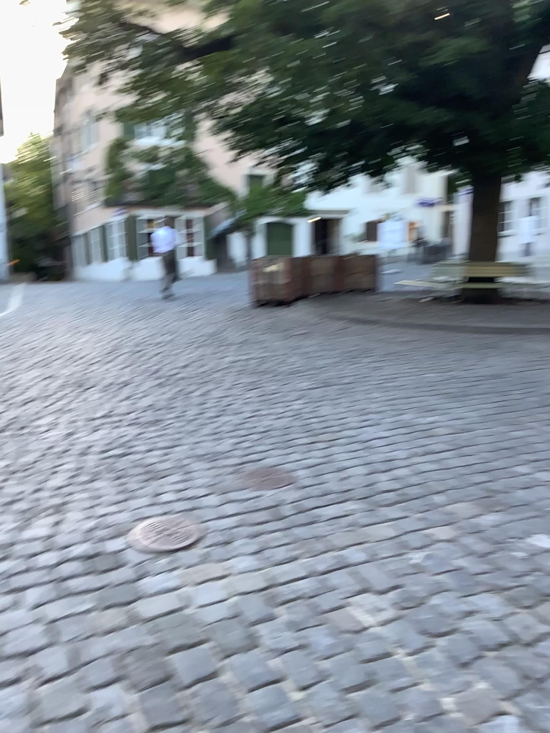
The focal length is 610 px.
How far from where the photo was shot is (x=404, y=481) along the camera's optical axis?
3.27m

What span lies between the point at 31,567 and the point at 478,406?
3.40 meters

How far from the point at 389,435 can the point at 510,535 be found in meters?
1.43

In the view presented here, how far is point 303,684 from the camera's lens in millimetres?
1784

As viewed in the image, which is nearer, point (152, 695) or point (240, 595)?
point (152, 695)

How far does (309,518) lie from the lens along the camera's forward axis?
2859 mm

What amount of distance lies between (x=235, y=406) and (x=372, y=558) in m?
2.47

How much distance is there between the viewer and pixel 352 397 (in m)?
4.94

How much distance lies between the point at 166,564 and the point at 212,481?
0.90 metres

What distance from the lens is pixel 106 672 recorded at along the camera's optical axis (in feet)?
5.99

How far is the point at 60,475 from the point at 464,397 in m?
3.12

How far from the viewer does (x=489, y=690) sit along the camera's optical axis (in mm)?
1753

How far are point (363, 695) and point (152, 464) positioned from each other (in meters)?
2.13

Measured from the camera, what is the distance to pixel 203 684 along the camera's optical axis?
178 cm

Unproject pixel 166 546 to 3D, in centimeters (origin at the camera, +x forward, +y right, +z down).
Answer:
(259, -46, 80)

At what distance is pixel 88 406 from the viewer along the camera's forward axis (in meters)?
4.84

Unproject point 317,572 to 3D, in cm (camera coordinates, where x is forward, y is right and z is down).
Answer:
(239, 17, 84)

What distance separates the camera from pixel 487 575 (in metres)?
2.34

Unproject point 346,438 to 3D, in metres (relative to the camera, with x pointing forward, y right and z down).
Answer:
(3.99, 0.48, 0.52)
